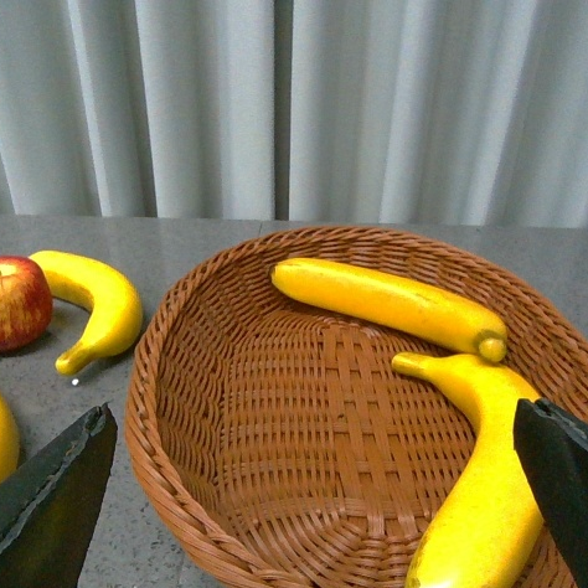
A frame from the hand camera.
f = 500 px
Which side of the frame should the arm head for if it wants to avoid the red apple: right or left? right
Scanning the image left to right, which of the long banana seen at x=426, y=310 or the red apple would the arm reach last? the long banana
